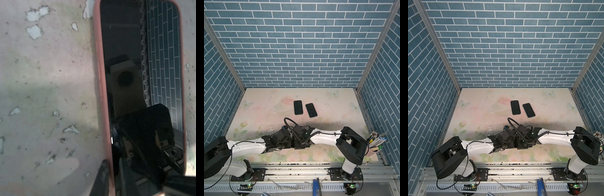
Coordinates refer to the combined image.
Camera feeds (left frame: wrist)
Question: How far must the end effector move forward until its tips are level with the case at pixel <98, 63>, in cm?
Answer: 3.2

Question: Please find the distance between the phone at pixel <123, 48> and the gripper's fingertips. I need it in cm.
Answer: 7.9

